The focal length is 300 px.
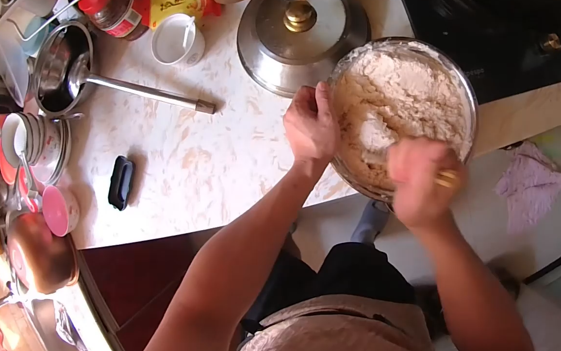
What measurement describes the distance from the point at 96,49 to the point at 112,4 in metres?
0.186

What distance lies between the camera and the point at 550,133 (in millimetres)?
824

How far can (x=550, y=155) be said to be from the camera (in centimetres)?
86.2

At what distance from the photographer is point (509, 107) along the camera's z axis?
0.440m

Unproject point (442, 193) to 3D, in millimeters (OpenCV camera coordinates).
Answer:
(137, 19, 228)

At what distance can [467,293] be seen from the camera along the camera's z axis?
256 millimetres

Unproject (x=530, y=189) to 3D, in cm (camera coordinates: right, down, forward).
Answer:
(101.9, 9.5, 91.8)

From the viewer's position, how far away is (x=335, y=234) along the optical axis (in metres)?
1.234

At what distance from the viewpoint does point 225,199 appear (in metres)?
0.543

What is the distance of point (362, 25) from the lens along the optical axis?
0.460 m

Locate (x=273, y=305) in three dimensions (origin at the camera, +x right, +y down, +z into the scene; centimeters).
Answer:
(-2.3, 24.3, 52.3)

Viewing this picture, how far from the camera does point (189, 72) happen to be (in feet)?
1.762

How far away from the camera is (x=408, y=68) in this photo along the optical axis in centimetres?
38.3
